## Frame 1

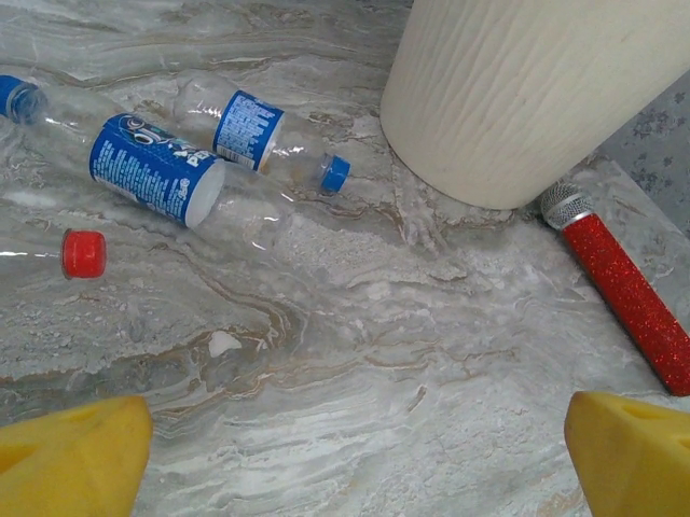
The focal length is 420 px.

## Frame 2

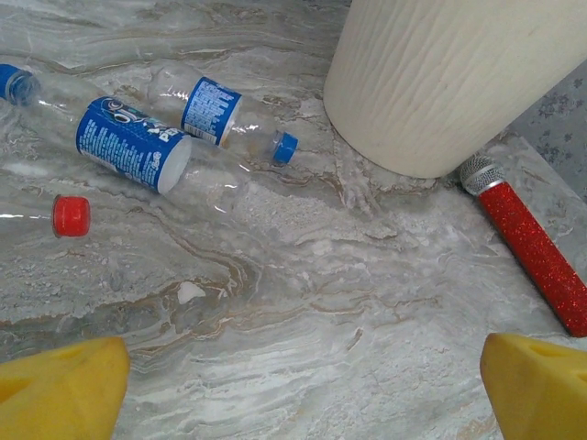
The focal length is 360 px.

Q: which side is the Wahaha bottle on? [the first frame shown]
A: left
